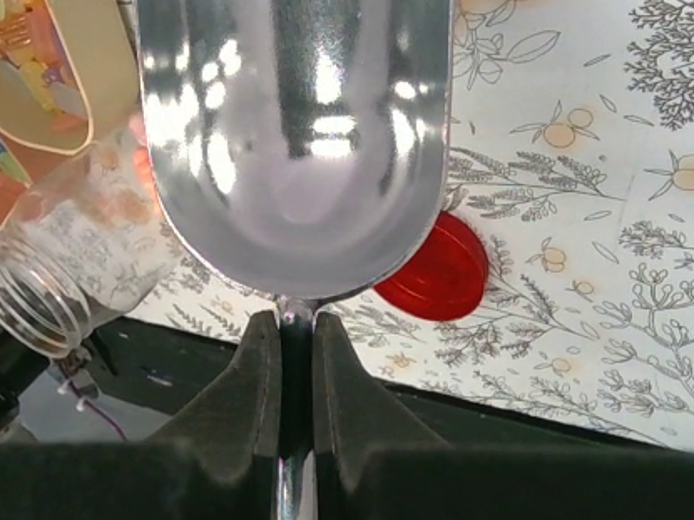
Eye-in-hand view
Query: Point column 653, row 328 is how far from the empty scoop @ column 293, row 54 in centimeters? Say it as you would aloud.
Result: twenty-three centimetres
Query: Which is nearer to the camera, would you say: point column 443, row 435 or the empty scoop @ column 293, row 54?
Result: the empty scoop @ column 293, row 54
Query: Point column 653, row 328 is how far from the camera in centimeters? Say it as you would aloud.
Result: twenty-nine centimetres
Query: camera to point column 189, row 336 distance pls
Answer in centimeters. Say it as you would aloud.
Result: fifty centimetres
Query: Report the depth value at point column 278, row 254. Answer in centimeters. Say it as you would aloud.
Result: thirteen centimetres
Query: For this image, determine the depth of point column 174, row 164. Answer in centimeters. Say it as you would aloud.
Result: thirteen centimetres
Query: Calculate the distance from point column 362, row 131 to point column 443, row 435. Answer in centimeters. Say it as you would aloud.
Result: thirty-three centimetres
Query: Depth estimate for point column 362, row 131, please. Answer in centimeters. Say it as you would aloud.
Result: thirteen centimetres
